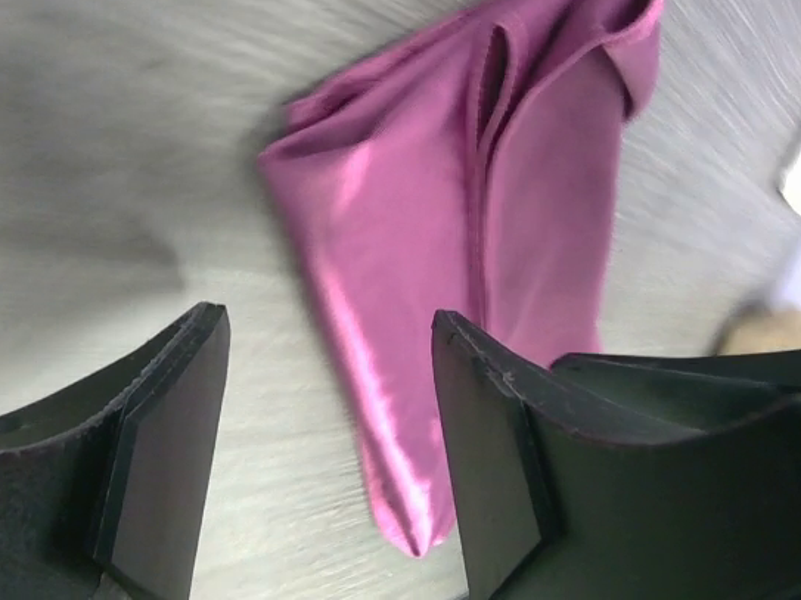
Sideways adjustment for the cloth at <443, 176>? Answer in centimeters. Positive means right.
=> +3.9
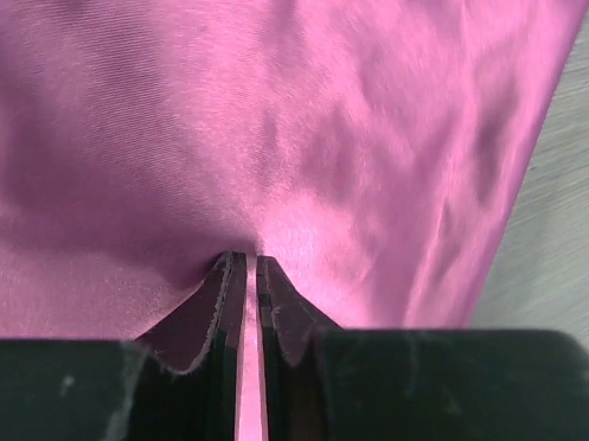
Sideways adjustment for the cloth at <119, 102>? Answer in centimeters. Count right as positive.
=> -3.0
